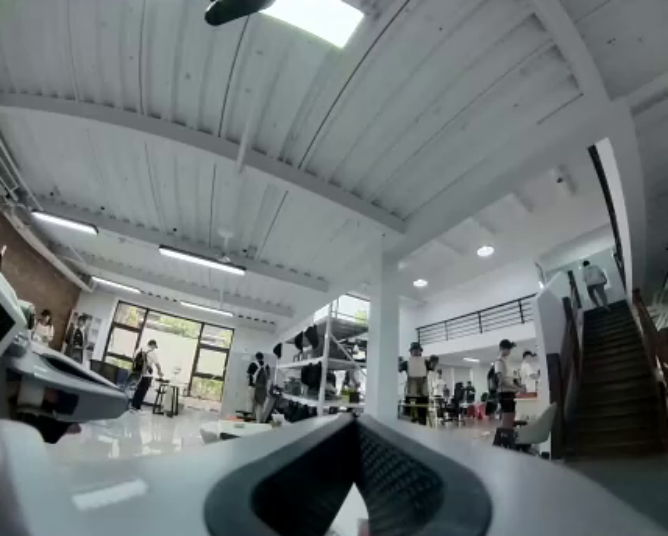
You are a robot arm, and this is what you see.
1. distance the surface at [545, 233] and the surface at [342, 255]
20.6 ft.
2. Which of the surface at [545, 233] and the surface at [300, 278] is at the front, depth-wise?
The surface at [300, 278].
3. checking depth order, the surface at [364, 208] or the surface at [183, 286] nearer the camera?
The surface at [364, 208].
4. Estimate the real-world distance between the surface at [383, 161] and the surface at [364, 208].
1.6 ft.
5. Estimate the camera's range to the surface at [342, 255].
10.5 ft.
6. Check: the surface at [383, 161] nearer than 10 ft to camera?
Yes.
